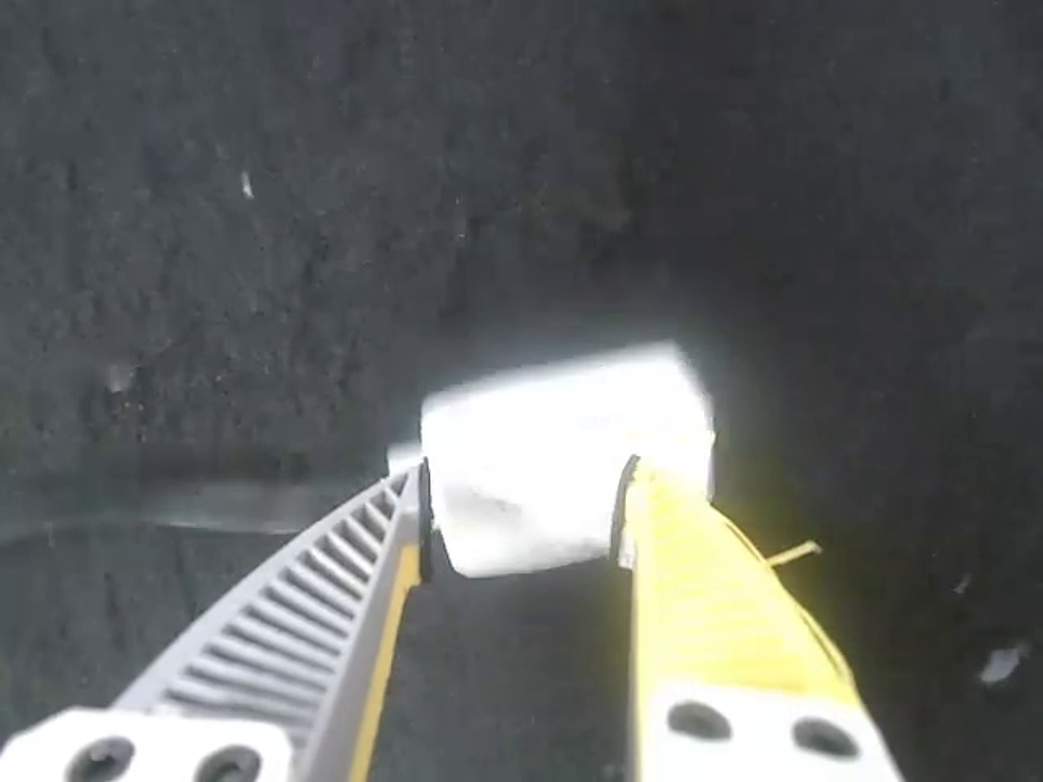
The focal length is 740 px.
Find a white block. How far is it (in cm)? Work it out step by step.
Pixel: (563, 448)
Edges: (551, 364), (593, 557)
Size in the image = √((593 − 551)² + (557 − 364)²) = 198 px
Physical size ≈ 3.9 cm
Distance = focal length × physical size / size in the image = 740 × 3.9 / 198 = 14.6 cm
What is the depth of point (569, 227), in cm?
15.3
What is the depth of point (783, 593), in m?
0.095
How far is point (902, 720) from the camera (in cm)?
14.9
